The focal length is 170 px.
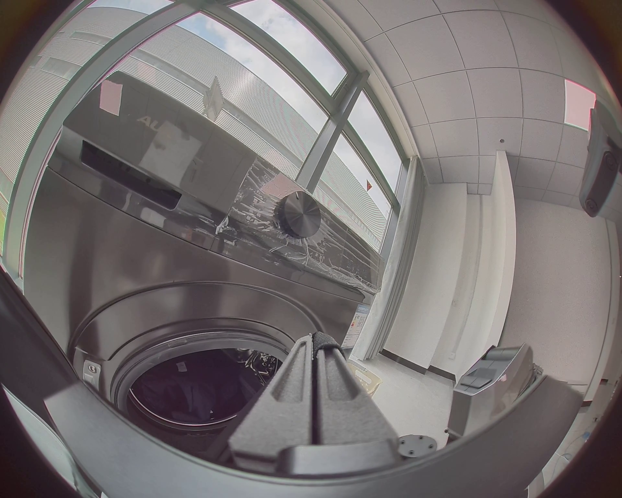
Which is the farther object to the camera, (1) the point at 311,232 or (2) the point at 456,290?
(2) the point at 456,290

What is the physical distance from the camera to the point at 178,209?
128 millimetres

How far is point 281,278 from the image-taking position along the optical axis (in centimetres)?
21.4

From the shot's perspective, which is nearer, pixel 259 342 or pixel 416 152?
pixel 259 342

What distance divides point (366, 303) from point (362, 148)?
1.587 metres

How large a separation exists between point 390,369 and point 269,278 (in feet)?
7.223

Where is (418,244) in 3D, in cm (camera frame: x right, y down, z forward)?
(160.5, -6.0, 225.0)

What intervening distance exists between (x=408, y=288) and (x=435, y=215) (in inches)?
47.26

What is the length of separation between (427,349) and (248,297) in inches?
99.10

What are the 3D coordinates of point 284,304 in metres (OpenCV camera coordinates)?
(-0.038, 0.080, 0.231)

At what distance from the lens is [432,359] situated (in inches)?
66.22

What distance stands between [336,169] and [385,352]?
241.7 centimetres

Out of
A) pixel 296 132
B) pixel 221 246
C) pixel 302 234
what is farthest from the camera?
pixel 296 132

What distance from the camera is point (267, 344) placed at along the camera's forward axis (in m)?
0.217

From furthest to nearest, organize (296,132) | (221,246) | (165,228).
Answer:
1. (296,132)
2. (221,246)
3. (165,228)

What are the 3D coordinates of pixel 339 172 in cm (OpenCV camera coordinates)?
(24.6, -65.7, 136.9)

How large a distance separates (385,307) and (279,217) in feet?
6.311

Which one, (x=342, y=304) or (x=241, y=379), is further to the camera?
(x=241, y=379)

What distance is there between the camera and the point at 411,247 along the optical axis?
210.6 centimetres

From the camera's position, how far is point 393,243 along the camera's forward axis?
1.912 metres

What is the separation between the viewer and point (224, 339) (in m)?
0.176

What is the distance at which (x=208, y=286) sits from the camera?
163 millimetres

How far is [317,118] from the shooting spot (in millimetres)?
1171
